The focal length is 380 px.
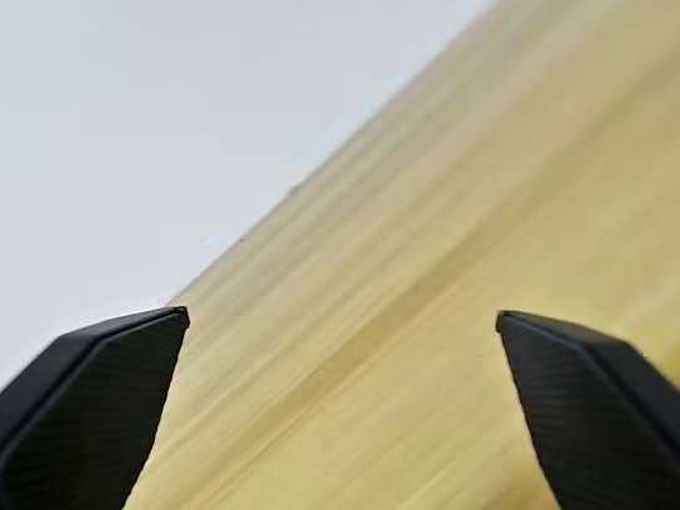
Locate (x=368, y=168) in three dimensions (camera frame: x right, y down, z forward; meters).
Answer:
(0.038, -0.116, 0.523)

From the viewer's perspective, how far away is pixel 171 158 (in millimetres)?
573

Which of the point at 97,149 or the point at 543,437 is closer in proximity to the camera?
the point at 543,437

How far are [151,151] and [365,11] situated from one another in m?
0.381

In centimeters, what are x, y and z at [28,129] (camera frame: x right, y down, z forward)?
(-41.4, -16.7, 50.3)

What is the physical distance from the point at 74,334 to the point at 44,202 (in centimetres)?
60.8

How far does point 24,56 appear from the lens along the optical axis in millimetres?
480

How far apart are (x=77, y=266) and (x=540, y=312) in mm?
638

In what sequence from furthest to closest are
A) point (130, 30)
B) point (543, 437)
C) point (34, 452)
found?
point (130, 30)
point (543, 437)
point (34, 452)

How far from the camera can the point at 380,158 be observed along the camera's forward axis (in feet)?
1.714

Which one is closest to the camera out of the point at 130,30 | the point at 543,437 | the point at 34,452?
the point at 34,452

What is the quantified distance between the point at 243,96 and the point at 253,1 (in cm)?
12.0

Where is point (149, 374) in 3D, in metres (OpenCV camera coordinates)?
(-0.040, 0.025, 0.078)

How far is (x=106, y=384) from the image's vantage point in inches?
2.52

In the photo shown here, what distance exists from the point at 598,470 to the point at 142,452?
0.085 meters

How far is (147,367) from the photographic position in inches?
3.05

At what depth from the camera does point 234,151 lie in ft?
1.971

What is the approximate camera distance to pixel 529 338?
83mm

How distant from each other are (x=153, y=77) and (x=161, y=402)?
574 mm

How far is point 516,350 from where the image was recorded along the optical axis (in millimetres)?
88

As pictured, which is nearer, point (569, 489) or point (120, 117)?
point (569, 489)

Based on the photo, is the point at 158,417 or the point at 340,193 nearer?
the point at 158,417

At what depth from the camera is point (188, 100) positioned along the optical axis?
558mm
